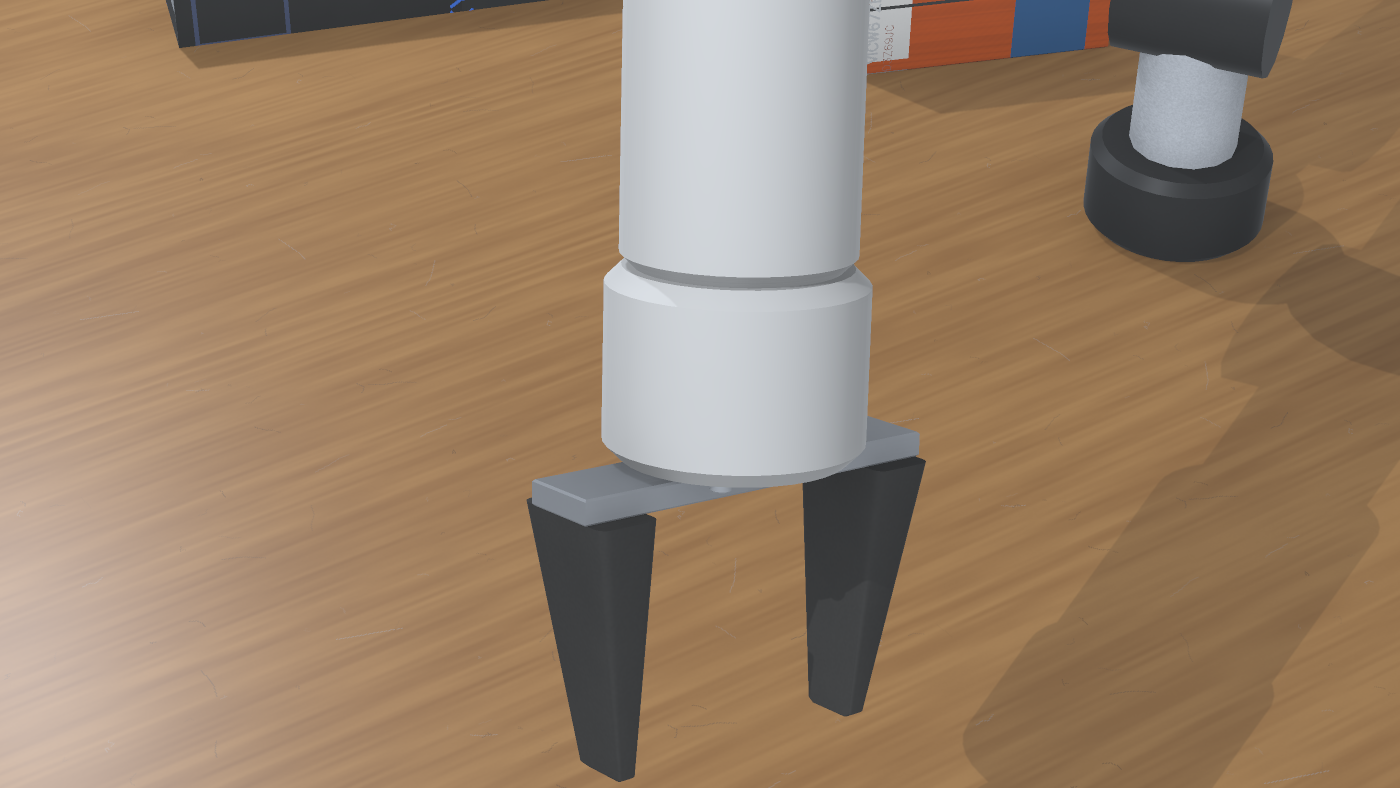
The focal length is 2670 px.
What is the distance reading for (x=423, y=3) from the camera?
3.776 ft

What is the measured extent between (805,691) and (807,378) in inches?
10.56

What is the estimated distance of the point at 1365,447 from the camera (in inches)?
36.35

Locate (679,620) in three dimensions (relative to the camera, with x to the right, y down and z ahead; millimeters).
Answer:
(-7, 72, 847)

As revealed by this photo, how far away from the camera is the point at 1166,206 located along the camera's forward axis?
3.263ft

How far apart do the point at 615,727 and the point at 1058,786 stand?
244 millimetres

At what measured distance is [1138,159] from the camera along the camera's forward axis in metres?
1.00

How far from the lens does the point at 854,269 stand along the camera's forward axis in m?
0.59

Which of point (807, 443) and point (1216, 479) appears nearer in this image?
point (807, 443)

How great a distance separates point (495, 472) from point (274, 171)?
0.695 ft

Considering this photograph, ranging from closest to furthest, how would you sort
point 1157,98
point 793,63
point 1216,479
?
point 793,63
point 1216,479
point 1157,98

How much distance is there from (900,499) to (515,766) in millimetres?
219

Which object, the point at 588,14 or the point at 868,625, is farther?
the point at 588,14

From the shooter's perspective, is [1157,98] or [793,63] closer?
[793,63]

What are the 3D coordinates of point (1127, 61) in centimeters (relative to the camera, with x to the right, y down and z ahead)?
(18.1, -14.1, 113.3)

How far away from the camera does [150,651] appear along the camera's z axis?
0.83 meters

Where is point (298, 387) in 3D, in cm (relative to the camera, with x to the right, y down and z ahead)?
(-14.2, -0.2, 94.2)

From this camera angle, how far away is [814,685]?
642mm

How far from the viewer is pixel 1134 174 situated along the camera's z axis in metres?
1.00

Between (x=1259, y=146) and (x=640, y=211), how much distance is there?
49.8 centimetres

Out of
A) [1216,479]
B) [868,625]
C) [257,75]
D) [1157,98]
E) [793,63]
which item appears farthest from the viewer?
[257,75]

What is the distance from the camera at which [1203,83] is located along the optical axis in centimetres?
97.8
